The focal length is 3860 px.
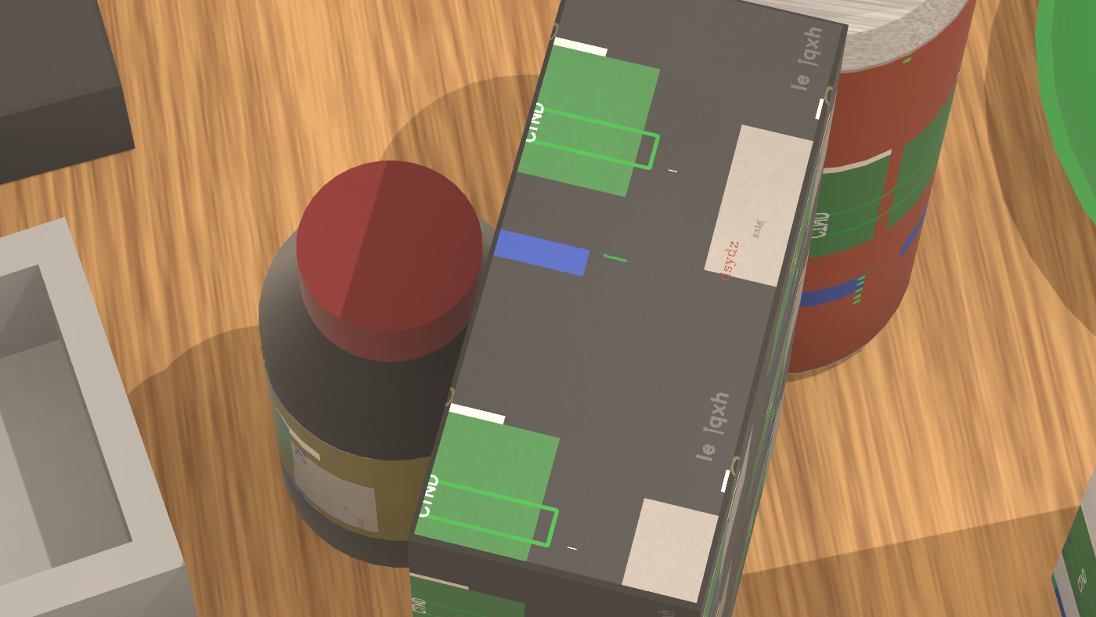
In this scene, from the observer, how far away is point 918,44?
593mm

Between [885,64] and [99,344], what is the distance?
0.159 m

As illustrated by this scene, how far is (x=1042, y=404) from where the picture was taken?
2.331ft

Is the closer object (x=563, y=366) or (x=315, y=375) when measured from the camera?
(x=563, y=366)

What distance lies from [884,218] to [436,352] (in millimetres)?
83

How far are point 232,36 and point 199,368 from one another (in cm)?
6.9

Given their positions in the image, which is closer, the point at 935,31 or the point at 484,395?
the point at 484,395

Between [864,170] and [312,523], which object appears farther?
[312,523]

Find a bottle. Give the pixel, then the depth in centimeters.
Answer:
(369,347), 62.2 centimeters

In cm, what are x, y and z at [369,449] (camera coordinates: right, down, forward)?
(-3.0, 2.4, 64.3)

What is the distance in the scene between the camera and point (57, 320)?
0.675 metres

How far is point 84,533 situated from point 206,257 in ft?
0.194

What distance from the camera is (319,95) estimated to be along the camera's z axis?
2.407 feet

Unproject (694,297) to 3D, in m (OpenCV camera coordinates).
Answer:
(0.020, -0.001, 0.540)

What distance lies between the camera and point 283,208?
0.725 m

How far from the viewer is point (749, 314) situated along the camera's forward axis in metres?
0.539

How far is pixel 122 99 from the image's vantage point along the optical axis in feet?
2.324

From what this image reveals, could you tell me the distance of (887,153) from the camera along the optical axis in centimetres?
62.7
